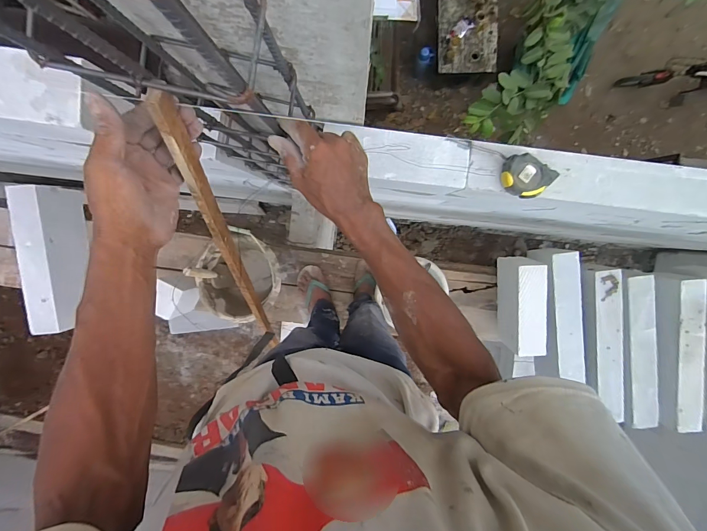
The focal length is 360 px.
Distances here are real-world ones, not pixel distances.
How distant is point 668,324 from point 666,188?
0.88 m

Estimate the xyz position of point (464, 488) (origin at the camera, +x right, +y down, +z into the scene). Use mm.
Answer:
(78, 154, 246)

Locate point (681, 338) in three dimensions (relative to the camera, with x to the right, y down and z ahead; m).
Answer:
(1.255, 0.278, 1.337)

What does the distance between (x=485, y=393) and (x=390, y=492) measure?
147 millimetres

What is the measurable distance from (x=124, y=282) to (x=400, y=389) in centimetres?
35.6

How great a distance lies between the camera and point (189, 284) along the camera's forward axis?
1367 mm

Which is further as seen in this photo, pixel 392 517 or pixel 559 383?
pixel 559 383

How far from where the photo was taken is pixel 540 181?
712 millimetres

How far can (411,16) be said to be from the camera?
177.5 cm

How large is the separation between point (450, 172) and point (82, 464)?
0.72m

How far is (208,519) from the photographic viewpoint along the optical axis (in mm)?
249

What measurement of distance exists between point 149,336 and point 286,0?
1.182ft

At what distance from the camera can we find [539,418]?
30.4 cm

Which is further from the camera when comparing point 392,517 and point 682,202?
point 682,202

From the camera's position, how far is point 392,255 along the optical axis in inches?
16.50

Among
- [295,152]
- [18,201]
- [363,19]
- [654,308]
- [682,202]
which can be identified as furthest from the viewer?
[654,308]

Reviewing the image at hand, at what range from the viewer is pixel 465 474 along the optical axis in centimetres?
26.2

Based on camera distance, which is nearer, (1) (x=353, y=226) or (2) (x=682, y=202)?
(1) (x=353, y=226)

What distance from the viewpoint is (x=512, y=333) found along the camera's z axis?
4.407 feet

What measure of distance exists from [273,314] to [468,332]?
3.939 ft

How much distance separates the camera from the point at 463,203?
157.4cm

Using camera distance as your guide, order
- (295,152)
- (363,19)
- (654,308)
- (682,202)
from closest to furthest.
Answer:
1. (363,19)
2. (295,152)
3. (682,202)
4. (654,308)

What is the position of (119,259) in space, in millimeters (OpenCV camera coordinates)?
(-223, -6, 346)
